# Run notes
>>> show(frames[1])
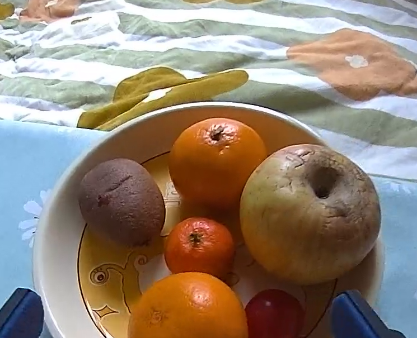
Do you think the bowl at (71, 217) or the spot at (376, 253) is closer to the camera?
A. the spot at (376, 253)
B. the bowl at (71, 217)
A
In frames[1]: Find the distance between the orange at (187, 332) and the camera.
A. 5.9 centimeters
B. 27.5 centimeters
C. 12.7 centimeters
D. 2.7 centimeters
C
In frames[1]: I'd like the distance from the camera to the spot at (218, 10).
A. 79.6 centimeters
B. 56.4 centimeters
A
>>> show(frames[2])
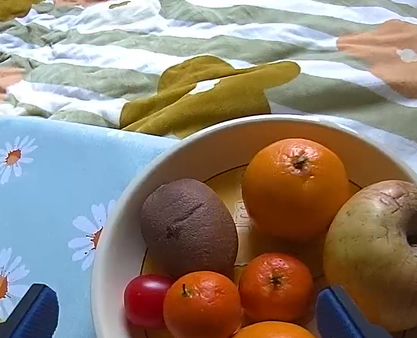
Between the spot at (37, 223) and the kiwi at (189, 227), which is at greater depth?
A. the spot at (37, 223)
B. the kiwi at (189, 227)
A
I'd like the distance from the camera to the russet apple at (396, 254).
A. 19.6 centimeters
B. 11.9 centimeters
B
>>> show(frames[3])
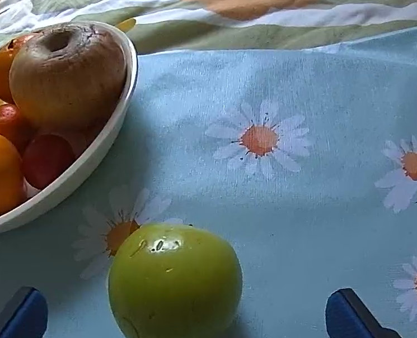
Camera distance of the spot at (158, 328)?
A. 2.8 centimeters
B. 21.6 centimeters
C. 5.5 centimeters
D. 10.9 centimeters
D
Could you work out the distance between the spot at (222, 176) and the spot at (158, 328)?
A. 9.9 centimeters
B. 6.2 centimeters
A
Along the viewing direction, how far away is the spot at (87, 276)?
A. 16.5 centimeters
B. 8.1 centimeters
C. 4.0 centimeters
A
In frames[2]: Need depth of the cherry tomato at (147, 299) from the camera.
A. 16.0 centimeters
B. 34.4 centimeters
A
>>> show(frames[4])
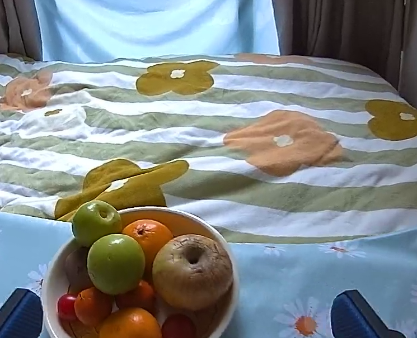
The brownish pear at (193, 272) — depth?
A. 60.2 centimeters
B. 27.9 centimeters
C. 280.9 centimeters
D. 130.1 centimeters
B
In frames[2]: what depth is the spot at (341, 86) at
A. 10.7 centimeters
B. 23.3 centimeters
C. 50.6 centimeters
C
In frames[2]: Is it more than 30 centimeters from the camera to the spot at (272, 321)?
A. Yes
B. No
B
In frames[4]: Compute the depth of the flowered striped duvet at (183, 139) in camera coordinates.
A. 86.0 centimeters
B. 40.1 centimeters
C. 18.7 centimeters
A
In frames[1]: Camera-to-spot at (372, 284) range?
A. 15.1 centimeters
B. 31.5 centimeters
A
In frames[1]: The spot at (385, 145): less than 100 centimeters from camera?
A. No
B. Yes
B
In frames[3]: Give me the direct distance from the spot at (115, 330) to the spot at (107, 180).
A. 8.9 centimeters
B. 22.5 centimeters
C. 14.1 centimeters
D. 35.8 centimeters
A
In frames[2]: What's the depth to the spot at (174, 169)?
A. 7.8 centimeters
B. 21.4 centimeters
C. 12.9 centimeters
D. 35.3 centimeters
B
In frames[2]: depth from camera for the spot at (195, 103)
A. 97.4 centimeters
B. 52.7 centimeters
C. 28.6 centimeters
B
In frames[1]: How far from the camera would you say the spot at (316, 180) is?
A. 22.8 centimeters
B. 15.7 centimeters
B
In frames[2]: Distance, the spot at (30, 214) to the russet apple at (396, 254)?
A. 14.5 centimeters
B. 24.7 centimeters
B
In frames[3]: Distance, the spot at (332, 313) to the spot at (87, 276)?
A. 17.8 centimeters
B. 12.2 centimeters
B
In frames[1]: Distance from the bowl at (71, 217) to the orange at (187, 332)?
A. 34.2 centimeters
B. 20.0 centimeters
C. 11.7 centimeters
C
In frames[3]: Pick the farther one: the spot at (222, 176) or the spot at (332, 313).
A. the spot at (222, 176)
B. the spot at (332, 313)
A
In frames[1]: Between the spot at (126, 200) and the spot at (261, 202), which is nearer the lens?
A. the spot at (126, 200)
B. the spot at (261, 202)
B
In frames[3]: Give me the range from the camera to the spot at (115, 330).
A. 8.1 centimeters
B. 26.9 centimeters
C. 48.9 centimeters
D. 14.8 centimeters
D
